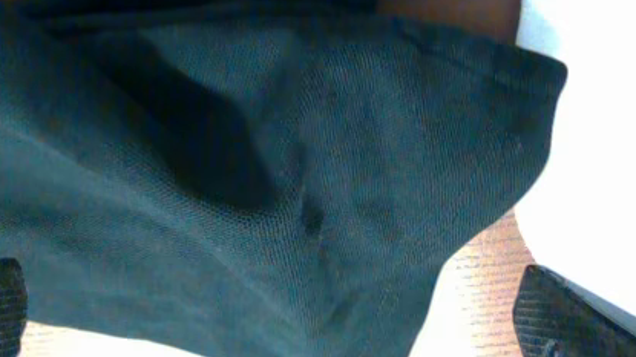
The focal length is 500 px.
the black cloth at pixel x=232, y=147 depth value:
12.2 centimeters.
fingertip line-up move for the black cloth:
Left by 0.9 centimeters; up by 1.5 centimeters.
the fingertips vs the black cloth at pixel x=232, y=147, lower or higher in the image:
Lower.
